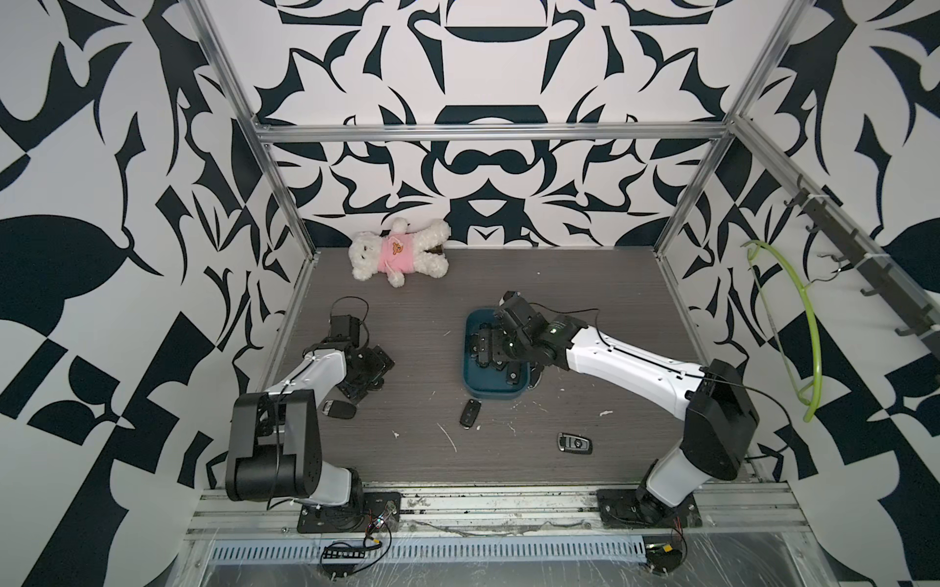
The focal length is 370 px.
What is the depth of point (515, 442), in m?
0.85
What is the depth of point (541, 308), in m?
0.78
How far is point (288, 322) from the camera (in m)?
1.10
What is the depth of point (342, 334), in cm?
74.5
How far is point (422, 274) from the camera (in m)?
1.11
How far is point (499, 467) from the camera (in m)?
0.81
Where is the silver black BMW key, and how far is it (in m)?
(573, 443), 0.828 m
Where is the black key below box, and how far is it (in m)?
(470, 411), 0.873 m
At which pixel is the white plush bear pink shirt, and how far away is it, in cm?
(396, 254), 110.2 cm
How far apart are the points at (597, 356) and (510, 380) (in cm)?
40.9
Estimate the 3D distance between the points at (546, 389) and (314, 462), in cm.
60.2
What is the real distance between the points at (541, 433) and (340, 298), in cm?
54.1
